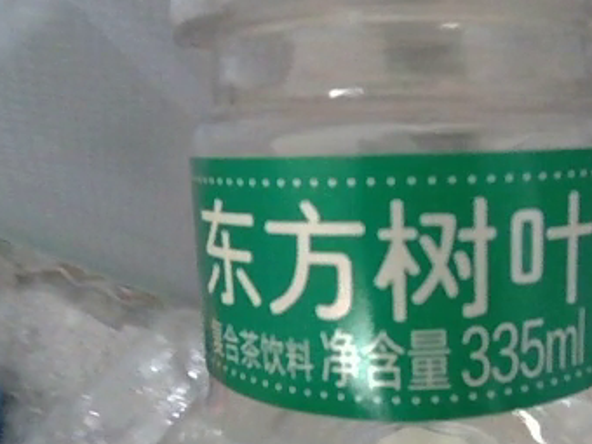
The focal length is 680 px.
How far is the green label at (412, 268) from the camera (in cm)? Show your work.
Real size ~ 2.6 cm
Edge pixels: (410, 156), (417, 420)
Size in pixels = sqrt((417 - 410)**2 + (420 - 156)**2) = 264 px
Distance = focal length * real size / size in pixels = 680 * 2.6 / 264 = 6.7 cm
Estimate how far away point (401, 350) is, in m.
0.064
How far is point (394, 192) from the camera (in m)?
0.062
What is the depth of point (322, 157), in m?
0.061
